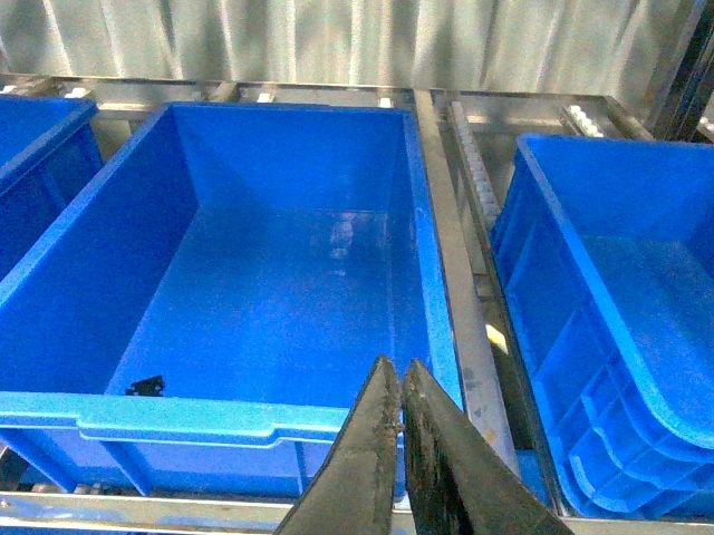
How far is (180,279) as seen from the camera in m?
0.609

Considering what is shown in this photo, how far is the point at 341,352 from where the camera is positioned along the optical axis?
0.525 metres

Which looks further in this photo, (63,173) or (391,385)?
(63,173)

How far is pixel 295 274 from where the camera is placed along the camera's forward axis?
2.053 feet

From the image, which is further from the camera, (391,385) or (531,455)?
(531,455)

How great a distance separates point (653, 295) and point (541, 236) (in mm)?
267

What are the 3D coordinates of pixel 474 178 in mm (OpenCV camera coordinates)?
(192, -156, 727)

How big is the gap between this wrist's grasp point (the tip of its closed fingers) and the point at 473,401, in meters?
0.328

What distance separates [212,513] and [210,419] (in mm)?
160

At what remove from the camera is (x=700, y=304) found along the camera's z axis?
0.619 m

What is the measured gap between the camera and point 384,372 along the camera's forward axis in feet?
0.290

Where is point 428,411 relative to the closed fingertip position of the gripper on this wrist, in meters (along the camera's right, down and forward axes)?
(0.004, 0.004, -0.021)

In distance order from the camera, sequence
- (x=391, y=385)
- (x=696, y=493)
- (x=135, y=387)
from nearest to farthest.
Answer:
(x=391, y=385), (x=696, y=493), (x=135, y=387)

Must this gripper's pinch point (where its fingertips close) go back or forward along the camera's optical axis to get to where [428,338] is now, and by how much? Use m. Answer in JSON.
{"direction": "forward", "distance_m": 0.231}

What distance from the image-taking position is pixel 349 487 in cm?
6.4

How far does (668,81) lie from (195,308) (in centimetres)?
102.9

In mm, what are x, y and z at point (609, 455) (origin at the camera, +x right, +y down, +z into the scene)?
(191, 137, 333)

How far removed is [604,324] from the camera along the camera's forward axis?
13.68 inches

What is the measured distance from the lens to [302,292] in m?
0.599

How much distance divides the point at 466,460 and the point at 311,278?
55.8 cm

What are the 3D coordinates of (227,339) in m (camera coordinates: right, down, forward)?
(-0.155, 0.078, 0.533)

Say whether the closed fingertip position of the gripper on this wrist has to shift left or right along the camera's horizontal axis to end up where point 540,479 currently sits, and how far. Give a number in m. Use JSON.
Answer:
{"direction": "right", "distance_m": 0.153}

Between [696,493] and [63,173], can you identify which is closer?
[696,493]

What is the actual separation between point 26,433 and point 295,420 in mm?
221

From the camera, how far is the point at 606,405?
34.0cm

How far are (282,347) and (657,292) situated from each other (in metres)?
0.536

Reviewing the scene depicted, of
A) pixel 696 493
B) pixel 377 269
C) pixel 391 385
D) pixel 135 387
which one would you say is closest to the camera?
pixel 391 385
